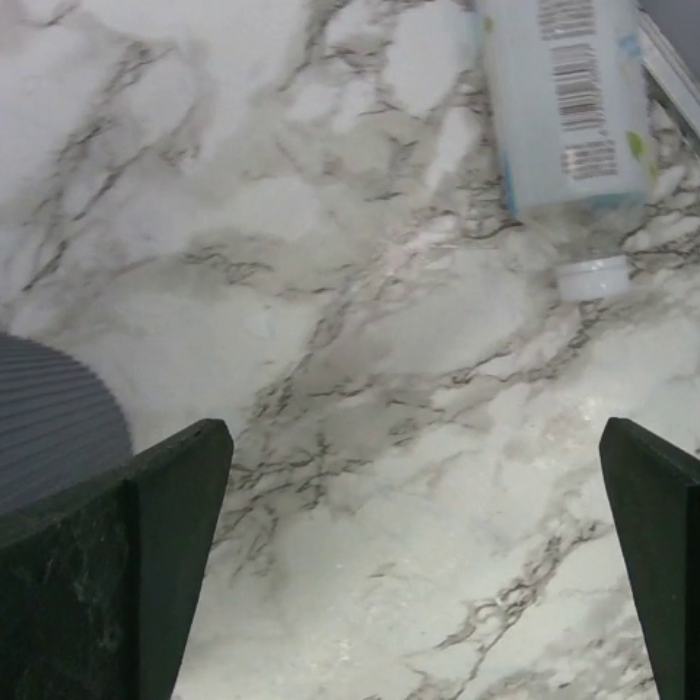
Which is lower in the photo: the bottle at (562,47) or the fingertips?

the fingertips

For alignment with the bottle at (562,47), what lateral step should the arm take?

right by 5.5 centimetres

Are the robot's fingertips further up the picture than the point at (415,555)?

yes

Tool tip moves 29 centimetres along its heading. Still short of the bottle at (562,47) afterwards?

no

